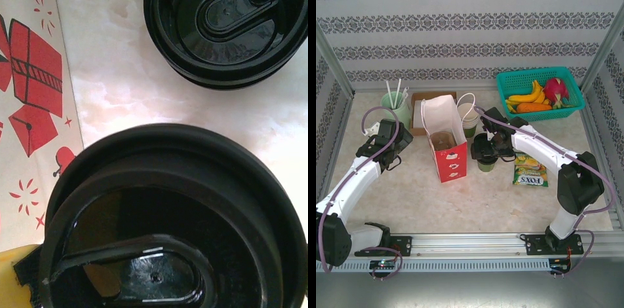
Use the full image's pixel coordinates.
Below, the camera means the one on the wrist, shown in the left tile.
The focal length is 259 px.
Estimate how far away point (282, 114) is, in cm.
17.1
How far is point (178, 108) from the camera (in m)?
0.18
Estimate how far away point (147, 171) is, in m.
0.07
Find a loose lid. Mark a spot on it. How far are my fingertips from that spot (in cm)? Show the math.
Where the fingertips would meet: at (175, 257), depth ≈ 9.3 cm
Loose lid: at (233, 33), depth ≈ 14.8 cm
Ahead = object depth - fingertip depth = 14.8 - 9.3 = 5.5 cm
Right of the fingertips ≈ 3.4 cm
Down from the fingertips ≈ -10.8 cm
Total distance = √(ahead² + right² + down²) = √(5.5² + 3.4² + (-10.8)²) = 12.6 cm
